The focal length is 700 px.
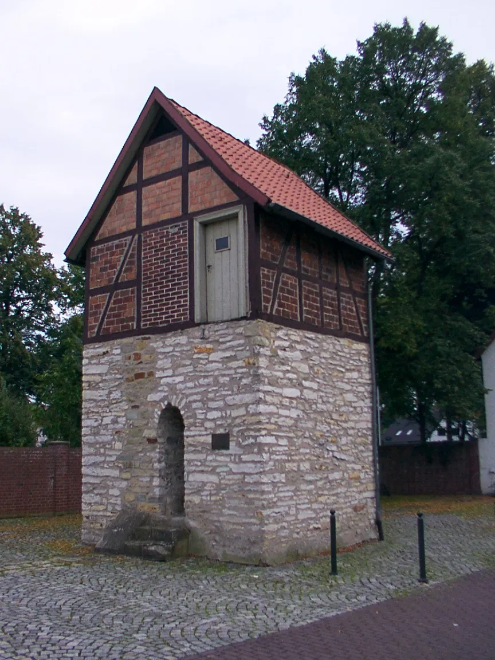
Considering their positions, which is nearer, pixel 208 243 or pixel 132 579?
pixel 132 579

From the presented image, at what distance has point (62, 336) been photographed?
33.7 m

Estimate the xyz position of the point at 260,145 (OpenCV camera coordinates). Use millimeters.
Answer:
(410, -5879, 22406)

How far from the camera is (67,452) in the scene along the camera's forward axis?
20.1m

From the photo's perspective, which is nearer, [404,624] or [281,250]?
[404,624]

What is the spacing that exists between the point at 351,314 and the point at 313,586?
5971mm

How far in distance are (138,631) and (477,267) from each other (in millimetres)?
16138

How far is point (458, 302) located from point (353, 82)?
7763 mm

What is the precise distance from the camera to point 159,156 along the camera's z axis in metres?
13.3

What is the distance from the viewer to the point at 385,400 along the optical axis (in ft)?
72.0

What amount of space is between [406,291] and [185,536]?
426 inches

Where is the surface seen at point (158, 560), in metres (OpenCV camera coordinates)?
(-1.39, 3.63, 11.09)

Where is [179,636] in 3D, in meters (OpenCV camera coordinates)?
(-0.67, 3.01, 6.92)

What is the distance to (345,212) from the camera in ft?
69.1

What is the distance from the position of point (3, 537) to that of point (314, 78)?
1579cm

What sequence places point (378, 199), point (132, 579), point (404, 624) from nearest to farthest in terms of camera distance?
point (404, 624), point (132, 579), point (378, 199)

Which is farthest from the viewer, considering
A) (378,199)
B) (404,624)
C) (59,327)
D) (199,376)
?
(59,327)

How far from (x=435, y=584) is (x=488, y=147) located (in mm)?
14891

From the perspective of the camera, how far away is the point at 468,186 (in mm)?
20062

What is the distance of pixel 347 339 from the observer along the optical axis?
13602 mm

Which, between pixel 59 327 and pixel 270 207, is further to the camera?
pixel 59 327

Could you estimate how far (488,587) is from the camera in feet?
31.3

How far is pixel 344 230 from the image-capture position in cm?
1354
